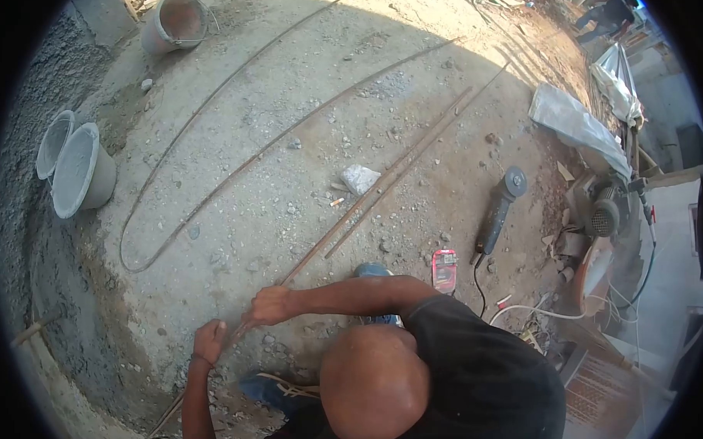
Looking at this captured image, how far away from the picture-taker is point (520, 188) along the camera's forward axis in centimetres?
59.3

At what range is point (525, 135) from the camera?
721mm

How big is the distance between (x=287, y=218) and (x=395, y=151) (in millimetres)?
333

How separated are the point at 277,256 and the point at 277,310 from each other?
148 millimetres

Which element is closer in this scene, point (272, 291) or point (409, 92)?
point (272, 291)

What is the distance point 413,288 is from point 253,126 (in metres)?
0.536

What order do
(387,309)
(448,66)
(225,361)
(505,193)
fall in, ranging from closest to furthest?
1. (387,309)
2. (225,361)
3. (505,193)
4. (448,66)

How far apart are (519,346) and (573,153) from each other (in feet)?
3.832

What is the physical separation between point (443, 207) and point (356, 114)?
35.8 centimetres

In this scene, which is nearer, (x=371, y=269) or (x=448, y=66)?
(x=371, y=269)

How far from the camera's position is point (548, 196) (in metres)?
0.681

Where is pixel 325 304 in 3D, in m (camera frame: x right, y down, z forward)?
(-0.046, 0.149, 0.400)

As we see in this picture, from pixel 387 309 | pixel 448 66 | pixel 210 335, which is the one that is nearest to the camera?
pixel 387 309

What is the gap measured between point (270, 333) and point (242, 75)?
0.717 meters

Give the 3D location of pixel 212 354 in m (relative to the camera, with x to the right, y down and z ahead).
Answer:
(-0.288, 0.274, 0.368)

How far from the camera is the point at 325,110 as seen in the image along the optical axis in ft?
1.961

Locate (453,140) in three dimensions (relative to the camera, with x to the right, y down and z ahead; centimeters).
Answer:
(31.7, -24.7, 66.2)

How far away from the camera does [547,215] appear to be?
2.233ft

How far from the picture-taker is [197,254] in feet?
1.593

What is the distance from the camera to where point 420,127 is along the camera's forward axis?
64.2cm

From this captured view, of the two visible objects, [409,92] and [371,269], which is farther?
[409,92]

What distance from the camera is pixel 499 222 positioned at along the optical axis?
0.597 meters

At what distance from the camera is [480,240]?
2.043 feet
